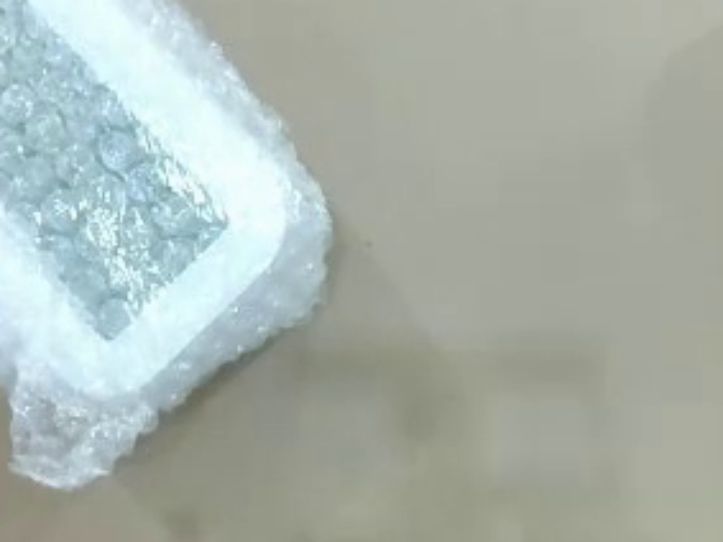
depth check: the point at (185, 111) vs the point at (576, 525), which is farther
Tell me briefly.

Probably the point at (576, 525).

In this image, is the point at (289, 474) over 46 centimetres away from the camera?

No

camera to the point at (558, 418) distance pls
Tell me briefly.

Roughly 24.1 centimetres from the viewpoint.

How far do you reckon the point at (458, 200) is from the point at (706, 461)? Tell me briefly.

Looks like 9.8 centimetres.

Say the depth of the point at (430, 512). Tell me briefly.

24.0 centimetres from the camera.

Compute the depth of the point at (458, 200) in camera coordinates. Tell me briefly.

Approximately 25.4 centimetres.

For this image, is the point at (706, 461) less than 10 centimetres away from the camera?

No

